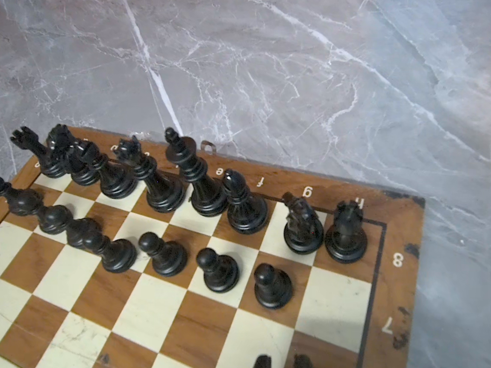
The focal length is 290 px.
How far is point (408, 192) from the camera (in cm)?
15.3
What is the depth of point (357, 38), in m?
0.22
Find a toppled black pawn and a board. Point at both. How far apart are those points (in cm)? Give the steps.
Toppled black pawn: at (167, 253), depth: about 12.8 cm
Board: at (50, 362), depth: about 12.4 cm
Offset in the image plane: about 6.5 cm
Depth offset = 12.8 - 12.4 = 0.4 cm
Straight-line distance = sqrt(offset in the image plane^2 + depth offset^2) = sqrt(6.5^2 + 0.4^2) = 6.5 cm
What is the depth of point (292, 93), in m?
0.20
